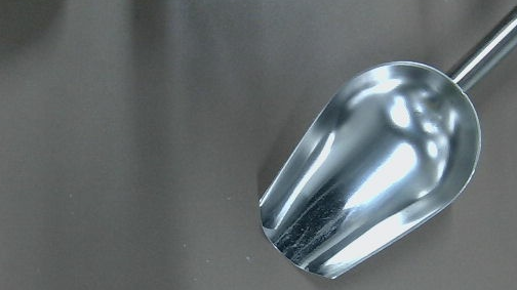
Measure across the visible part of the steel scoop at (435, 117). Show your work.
Real size: about 8.1 cm
Edge pixels: (379, 65), (478, 157)
Size in pixels = sqrt((478 - 379)^2 + (157 - 65)^2) = 135 px
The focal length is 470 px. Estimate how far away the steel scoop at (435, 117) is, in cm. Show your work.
Distance = focal length * real size / size in pixels = 470 * 8.1 / 135 = 28.2 cm
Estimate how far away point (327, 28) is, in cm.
31.8
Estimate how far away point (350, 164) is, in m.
0.305
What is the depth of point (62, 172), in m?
0.314
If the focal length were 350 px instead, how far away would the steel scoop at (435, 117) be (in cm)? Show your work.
Distance = focal length * real size / size in pixels = 350 * 8.1 / 135 = 21.0 cm
